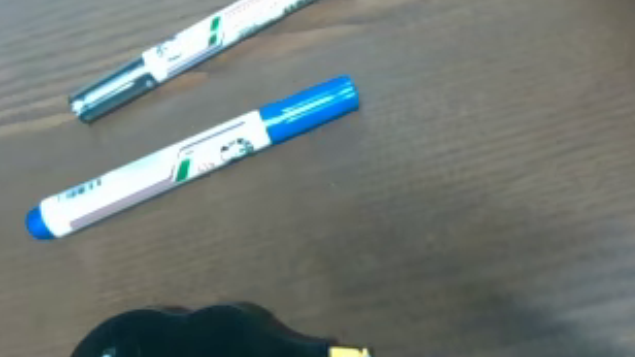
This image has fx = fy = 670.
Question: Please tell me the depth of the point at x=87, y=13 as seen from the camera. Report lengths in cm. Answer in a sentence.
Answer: Along the camera's viewing axis, the point at x=87, y=13 is 37 cm out.

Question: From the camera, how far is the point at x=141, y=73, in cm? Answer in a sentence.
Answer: The distance from the camera to the point at x=141, y=73 is 31 cm.

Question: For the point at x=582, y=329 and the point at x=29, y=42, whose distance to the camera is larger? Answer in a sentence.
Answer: In terms of distance to the camera, between the point at x=582, y=329 and the point at x=29, y=42 the larger belongs to the point at x=29, y=42.

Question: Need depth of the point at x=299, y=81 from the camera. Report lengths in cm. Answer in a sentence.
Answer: The point at x=299, y=81 appears at a camera distance of 29 cm.

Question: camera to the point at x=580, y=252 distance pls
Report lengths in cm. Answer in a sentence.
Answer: The range from the camera to the point at x=580, y=252 is 21 cm.

